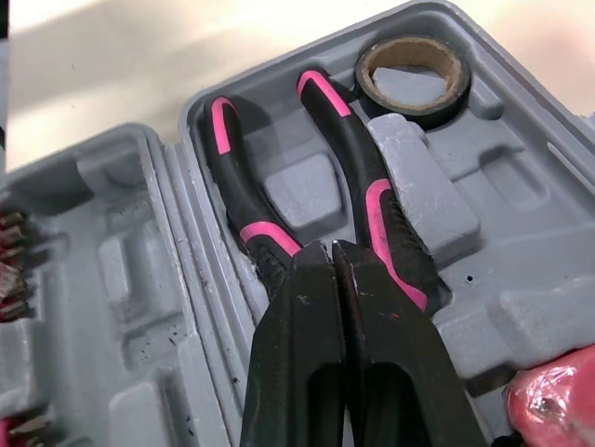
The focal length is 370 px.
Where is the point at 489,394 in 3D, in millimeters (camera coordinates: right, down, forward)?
(53, 47, 101)

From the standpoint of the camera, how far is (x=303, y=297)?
6.9cm

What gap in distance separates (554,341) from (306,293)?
0.234ft

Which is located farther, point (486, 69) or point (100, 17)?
point (100, 17)

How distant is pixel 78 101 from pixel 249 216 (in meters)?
0.14

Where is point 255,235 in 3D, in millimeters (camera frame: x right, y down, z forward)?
(-14, 3, 113)

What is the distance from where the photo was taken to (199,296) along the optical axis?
11.0cm

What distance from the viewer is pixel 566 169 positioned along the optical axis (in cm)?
11.6

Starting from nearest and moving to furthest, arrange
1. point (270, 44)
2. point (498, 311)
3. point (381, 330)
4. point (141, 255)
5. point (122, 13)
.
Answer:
point (381, 330), point (498, 311), point (141, 255), point (270, 44), point (122, 13)

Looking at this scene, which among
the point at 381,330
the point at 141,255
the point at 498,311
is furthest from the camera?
the point at 141,255

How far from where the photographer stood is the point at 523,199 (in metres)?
0.12

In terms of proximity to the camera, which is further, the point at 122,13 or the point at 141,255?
the point at 122,13

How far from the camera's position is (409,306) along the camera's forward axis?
69 mm

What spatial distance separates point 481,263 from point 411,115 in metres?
0.06

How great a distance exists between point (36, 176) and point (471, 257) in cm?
16.4

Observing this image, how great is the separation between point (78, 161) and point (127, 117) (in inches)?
1.77

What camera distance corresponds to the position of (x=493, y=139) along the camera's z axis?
5.17 inches

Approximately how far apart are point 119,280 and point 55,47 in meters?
0.17

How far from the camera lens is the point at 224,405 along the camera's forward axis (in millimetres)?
97

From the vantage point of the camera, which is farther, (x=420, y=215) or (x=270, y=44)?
(x=270, y=44)

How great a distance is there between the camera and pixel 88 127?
180mm

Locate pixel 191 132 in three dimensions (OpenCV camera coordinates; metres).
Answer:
(-0.042, -0.036, 0.142)

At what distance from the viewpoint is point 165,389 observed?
0.11m
